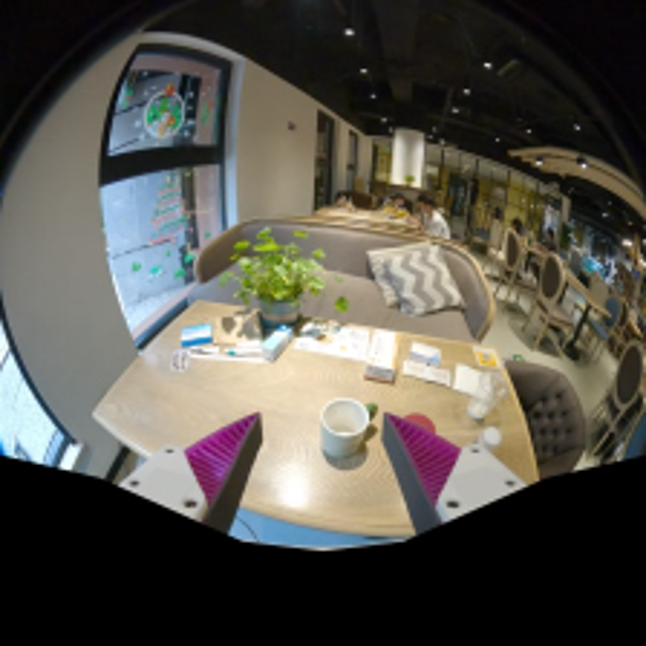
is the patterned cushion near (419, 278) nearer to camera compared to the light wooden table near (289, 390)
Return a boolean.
false
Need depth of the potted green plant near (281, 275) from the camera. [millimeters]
669 mm
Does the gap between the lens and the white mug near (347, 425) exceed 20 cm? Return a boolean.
true
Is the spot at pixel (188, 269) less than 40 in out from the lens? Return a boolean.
false
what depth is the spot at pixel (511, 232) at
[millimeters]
2173 mm
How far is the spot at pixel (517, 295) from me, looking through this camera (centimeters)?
274.7 cm
